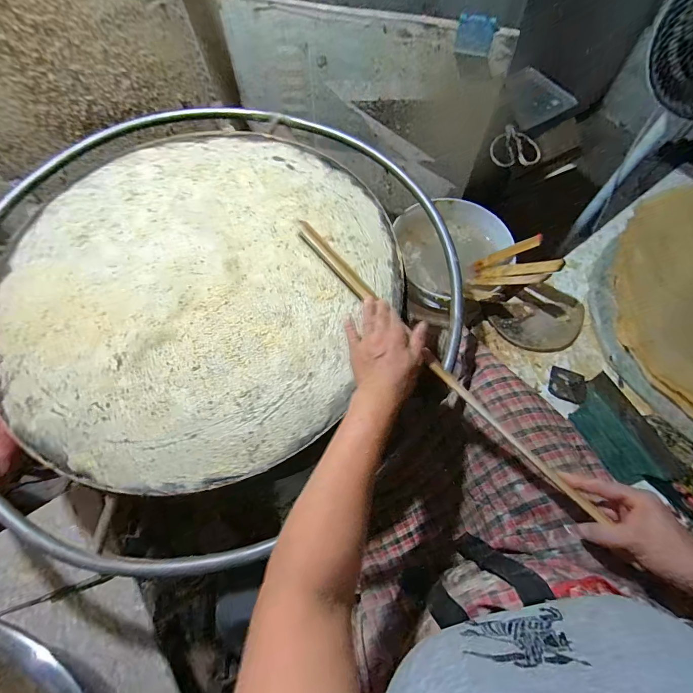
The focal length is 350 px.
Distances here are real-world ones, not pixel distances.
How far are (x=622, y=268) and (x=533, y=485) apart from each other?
0.555 m

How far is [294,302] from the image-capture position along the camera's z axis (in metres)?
0.533

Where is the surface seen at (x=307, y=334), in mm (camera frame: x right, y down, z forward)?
(-57, -17, 513)

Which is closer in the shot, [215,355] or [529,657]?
[529,657]

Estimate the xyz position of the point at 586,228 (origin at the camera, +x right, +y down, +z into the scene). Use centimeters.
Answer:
(79.9, -39.4, 117.0)

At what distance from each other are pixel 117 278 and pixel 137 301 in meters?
0.055

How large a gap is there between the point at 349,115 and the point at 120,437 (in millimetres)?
841

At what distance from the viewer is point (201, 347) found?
0.506 meters

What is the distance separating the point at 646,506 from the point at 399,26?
87.6 cm

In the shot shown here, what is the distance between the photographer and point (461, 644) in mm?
241

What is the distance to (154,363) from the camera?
0.497 m

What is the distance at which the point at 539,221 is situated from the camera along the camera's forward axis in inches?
51.87

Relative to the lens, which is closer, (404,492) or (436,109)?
(404,492)

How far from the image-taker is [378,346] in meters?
0.439

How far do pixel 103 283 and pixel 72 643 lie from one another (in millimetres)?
566

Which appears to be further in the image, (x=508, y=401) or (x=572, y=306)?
(x=572, y=306)

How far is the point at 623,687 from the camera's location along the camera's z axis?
19.7 centimetres

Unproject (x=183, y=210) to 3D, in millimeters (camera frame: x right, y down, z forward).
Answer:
(-278, -232, 598)

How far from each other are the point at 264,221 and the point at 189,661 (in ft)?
2.374

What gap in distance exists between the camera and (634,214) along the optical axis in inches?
31.10

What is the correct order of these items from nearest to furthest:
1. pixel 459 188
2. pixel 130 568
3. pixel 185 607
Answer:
pixel 130 568
pixel 185 607
pixel 459 188

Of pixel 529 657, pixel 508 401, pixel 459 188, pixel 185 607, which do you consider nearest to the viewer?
pixel 529 657

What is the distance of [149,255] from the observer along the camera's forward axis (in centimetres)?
56.5
